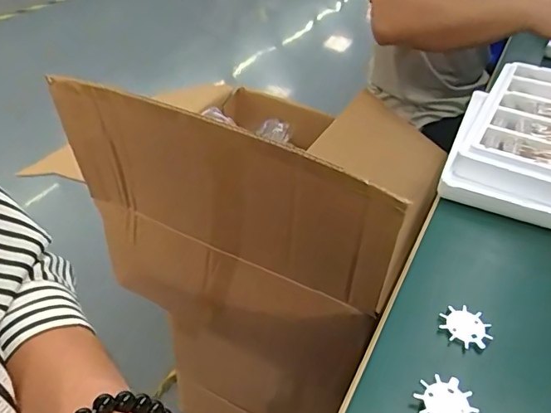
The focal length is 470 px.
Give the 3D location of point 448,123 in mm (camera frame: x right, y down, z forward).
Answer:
(375, -181, 1012)

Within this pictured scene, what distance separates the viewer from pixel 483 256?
45.6cm

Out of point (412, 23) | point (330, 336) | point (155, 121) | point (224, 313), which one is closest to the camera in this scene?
point (155, 121)

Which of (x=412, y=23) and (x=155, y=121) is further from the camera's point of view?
(x=412, y=23)

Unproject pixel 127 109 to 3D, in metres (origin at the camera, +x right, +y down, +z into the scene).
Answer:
(-0.173, -0.113, 0.549)

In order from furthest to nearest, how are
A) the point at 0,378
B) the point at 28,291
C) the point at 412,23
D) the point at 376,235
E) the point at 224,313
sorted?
the point at 412,23, the point at 224,313, the point at 376,235, the point at 28,291, the point at 0,378

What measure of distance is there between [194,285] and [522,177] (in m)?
0.45

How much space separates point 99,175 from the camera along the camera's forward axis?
2.164 feet

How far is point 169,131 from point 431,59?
2.171ft

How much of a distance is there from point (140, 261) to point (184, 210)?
14.9 centimetres

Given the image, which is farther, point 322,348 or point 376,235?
point 322,348

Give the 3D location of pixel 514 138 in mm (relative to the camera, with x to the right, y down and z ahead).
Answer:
(266, -76, 519)

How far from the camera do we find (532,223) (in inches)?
18.88

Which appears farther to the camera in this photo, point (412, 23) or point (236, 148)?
point (412, 23)

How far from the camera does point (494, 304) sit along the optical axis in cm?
42.3

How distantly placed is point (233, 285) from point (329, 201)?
233 mm

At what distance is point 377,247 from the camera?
0.49 meters

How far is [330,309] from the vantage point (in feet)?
1.93

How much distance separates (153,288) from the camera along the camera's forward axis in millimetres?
748

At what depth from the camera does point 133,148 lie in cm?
59.7

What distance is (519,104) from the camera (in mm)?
579

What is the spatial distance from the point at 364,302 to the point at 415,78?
2.536 feet

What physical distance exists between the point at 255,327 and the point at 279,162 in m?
0.28
